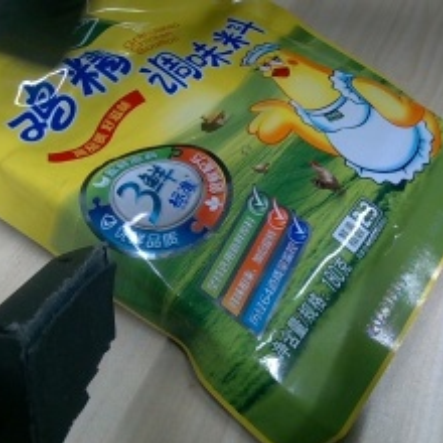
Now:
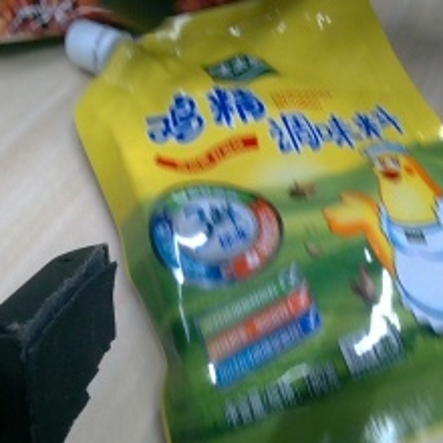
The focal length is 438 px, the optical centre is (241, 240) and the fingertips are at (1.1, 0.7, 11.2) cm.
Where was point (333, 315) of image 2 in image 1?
[313, 214]
